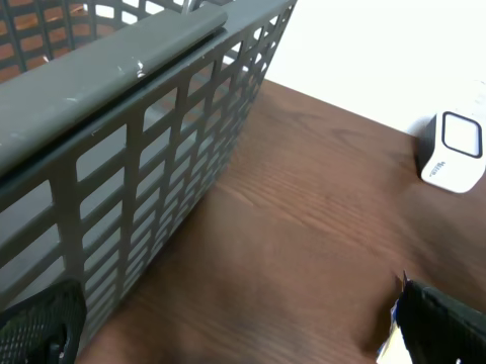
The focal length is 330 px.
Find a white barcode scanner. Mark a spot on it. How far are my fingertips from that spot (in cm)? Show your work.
Where the fingertips would meet: at (236, 298), depth ≈ 9.5 cm
White barcode scanner: at (452, 156), depth ≈ 51.9 cm
Ahead = object depth − fingertip depth = 51.9 − 9.5 = 42.4 cm
Right of the fingertips ≈ 33.9 cm
Down from the fingertips ≈ -7.5 cm
Total distance = √(ahead² + right² + down²) = √(42.4² + 33.9² + (-7.5)²) = 54.8 cm
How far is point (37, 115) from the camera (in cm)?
7.7
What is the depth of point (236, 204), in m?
0.420
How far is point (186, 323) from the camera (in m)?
0.308
